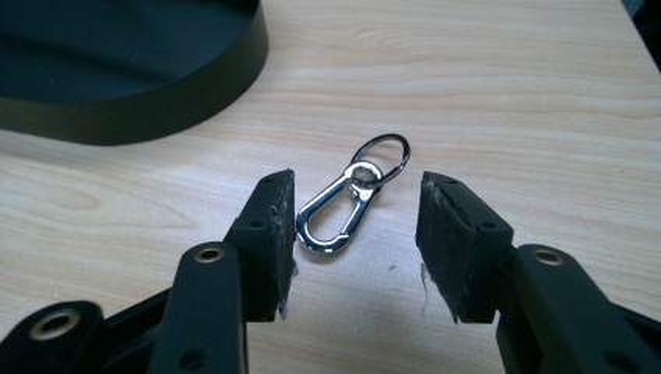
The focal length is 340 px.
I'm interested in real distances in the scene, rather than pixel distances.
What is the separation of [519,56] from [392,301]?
174mm

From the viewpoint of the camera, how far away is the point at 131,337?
0.06m

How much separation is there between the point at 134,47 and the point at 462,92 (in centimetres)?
20.8

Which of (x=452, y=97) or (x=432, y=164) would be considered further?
(x=452, y=97)

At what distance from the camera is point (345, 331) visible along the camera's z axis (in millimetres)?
122

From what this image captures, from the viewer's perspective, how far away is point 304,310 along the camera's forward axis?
0.415ft

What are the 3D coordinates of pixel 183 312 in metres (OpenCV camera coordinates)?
(-0.024, 0.020, 0.055)

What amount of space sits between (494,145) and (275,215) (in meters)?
0.13

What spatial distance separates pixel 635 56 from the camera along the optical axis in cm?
20.4

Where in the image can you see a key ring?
(335,214)

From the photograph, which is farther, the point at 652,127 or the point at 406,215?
the point at 652,127

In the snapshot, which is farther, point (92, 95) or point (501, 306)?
point (92, 95)

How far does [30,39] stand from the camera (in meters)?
0.23

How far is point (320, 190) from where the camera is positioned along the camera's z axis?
0.16 metres

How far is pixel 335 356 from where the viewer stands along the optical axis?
0.385 ft

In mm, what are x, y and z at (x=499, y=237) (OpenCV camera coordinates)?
(36, 11, 71)

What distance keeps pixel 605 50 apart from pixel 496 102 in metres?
0.09

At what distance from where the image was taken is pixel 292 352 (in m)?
0.12
